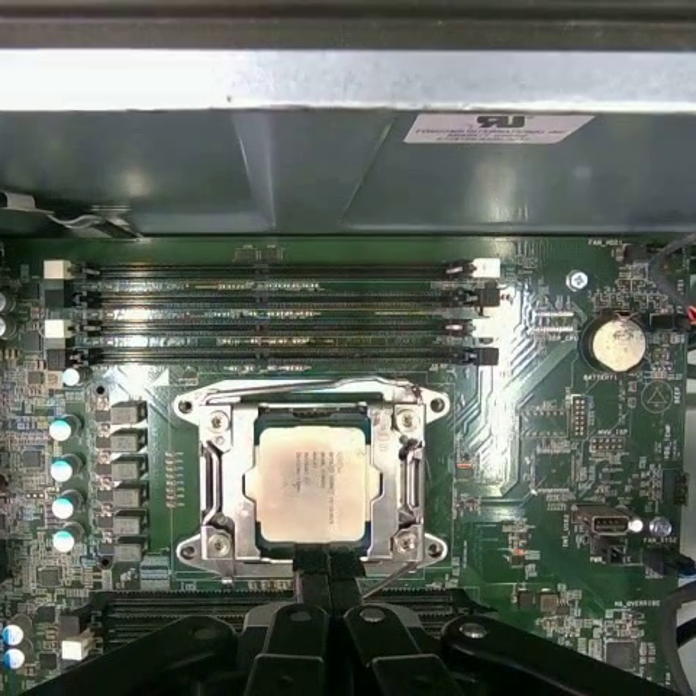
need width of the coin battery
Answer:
Roughly 0.024 m
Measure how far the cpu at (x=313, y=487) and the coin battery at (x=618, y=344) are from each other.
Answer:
Roughly 0.125 m
